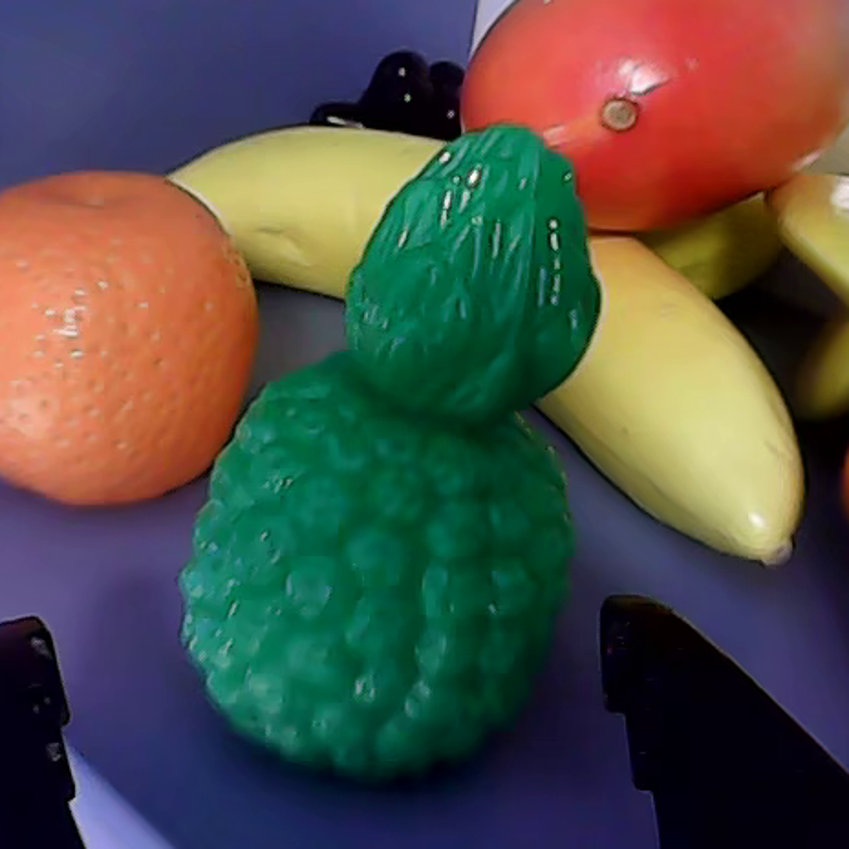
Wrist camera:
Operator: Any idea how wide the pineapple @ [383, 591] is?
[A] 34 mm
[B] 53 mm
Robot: [A]
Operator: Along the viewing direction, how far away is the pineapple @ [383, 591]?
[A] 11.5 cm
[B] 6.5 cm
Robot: [A]
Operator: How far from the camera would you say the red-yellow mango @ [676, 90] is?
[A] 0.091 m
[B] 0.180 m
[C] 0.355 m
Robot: [B]
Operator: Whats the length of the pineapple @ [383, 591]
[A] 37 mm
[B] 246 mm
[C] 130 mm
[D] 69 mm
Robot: [D]
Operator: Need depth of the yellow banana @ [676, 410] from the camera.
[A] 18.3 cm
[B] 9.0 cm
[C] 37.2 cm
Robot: [A]
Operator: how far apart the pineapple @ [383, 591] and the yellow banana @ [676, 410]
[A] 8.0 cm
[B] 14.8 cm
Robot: [A]
